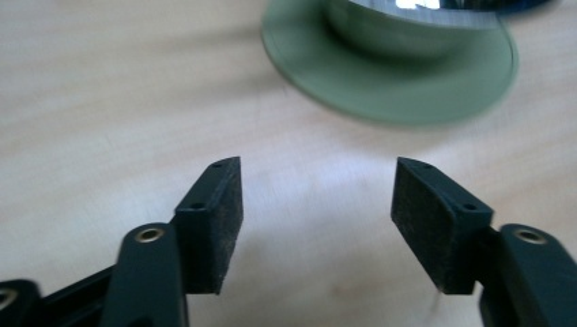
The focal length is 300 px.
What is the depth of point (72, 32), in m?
0.177
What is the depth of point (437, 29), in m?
0.133
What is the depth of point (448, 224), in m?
0.069
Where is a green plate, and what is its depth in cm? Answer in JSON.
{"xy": [381, 82], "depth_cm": 16.0}
